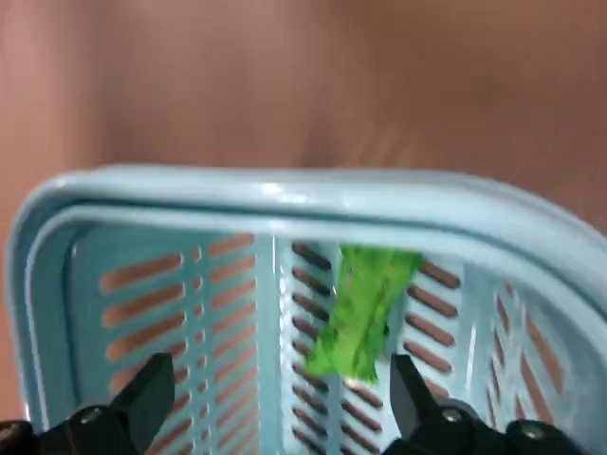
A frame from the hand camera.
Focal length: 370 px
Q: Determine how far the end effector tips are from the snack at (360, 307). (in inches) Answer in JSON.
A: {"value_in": 4.1}
